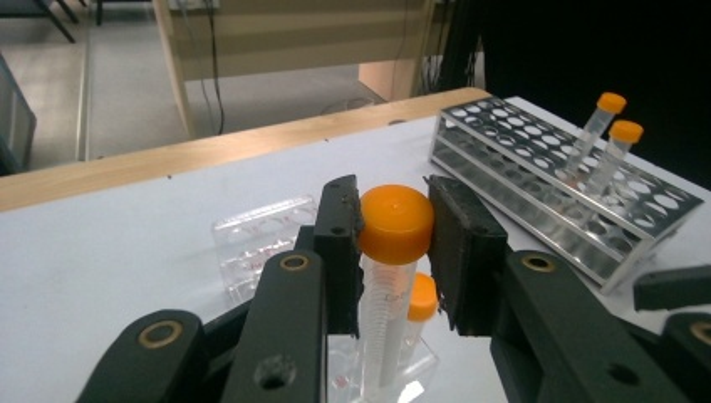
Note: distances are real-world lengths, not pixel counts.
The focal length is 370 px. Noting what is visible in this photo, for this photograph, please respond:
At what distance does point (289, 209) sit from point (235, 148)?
256mm

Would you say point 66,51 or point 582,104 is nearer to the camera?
point 582,104

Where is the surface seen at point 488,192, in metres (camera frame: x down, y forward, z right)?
(-0.011, 0.404, 0.148)

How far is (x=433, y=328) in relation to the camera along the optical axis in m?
0.287

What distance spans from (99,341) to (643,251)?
1.368 feet

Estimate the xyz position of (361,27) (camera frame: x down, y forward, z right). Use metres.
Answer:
(-0.770, 1.607, 0.027)

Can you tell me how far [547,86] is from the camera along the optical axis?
1253 mm

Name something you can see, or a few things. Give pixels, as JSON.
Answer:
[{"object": "shorter tube", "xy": [416, 309]}]

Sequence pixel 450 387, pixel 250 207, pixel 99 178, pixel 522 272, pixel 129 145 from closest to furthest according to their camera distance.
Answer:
pixel 522 272
pixel 450 387
pixel 250 207
pixel 99 178
pixel 129 145

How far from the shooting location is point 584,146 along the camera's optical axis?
1.223 feet

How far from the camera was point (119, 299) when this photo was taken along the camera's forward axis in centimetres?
28.3

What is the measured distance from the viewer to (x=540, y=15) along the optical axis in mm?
1204

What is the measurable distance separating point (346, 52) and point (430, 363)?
5.412 ft

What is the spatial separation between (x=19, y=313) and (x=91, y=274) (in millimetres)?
49

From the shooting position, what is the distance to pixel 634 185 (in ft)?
1.089

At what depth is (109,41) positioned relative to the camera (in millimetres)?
2695

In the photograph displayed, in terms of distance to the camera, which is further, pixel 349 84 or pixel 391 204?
pixel 349 84

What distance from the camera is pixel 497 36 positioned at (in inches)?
55.41
